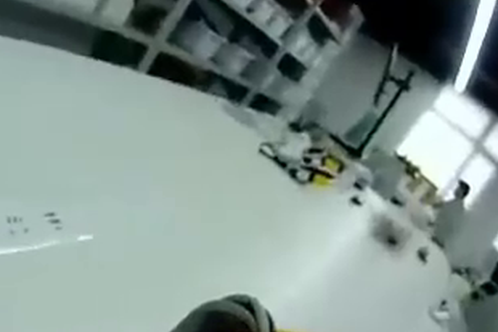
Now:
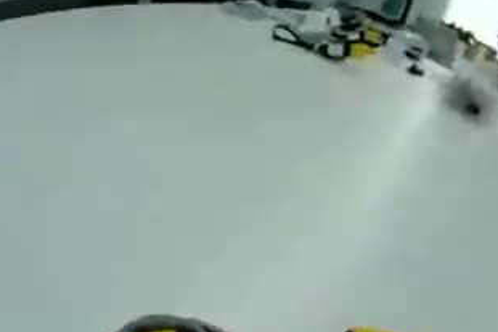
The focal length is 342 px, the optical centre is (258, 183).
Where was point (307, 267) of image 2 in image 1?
[278, 305]
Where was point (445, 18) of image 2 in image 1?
[399, 150]
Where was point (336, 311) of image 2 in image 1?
[290, 327]
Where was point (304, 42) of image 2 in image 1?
[280, 160]
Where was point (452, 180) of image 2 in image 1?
[359, 286]
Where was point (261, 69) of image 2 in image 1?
[252, 181]
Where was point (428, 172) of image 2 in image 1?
[344, 278]
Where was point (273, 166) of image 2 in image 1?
[262, 253]
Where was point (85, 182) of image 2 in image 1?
[173, 233]
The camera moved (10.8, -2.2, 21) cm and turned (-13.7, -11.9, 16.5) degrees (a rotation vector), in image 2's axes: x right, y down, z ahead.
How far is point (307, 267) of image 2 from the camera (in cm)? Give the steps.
Same point in image 1: (278, 305)
Lens distortion: too large to triangulate
Depth by eye ≈ 20.3 cm
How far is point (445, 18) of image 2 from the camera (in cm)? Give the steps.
Same point in image 1: (399, 150)
Lens distortion: too large to triangulate
Depth by eye ≈ 400.8 cm
